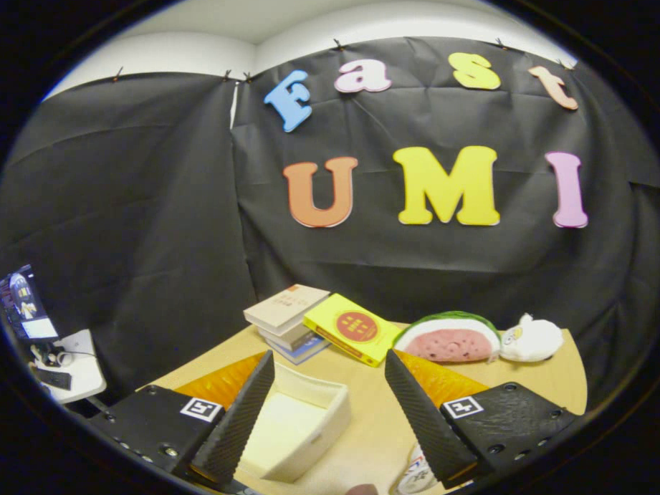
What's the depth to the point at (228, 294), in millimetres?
1044

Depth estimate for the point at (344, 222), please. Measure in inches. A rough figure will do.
34

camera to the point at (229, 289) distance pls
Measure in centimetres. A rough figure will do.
105

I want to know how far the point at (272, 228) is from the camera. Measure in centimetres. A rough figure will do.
101

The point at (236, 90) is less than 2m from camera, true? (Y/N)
Y

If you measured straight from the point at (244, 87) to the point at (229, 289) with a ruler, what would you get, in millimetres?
1260

